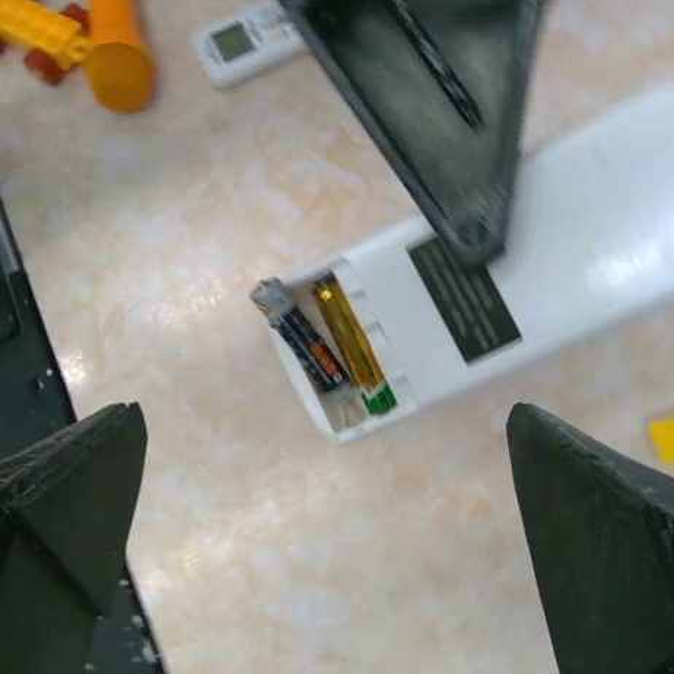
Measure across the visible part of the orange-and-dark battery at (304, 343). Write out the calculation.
Real size ≈ 3.9 cm
Endpoints: (260, 282), (337, 388)
Size in pixels = sqrt((337 - 260)^2 + (388 - 282)^2) = 131 px
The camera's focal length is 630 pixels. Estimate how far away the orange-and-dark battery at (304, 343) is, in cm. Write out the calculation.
Distance from the camera = focal length * real size / size in pixels = 630 * 3.9 / 131 = 18.8 cm
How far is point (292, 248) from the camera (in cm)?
43.6
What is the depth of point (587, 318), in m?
0.165
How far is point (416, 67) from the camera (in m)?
0.161
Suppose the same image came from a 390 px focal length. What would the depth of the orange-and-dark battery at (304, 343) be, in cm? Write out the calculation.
Distance from the camera = focal length * real size / size in pixels = 390 * 3.9 / 131 = 11.6 cm
